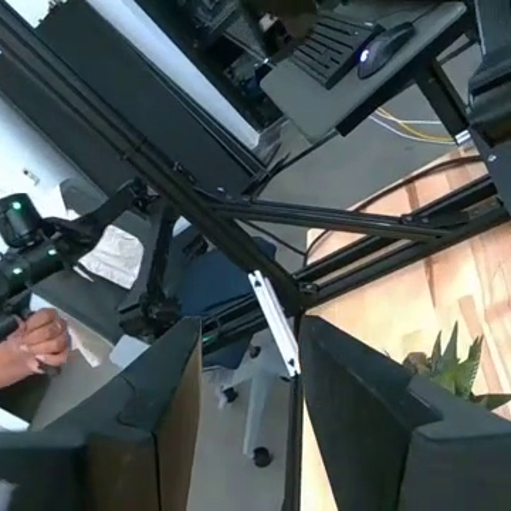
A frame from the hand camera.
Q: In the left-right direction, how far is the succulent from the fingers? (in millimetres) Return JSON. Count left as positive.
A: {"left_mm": -176}
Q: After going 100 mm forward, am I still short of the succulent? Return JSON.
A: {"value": true}
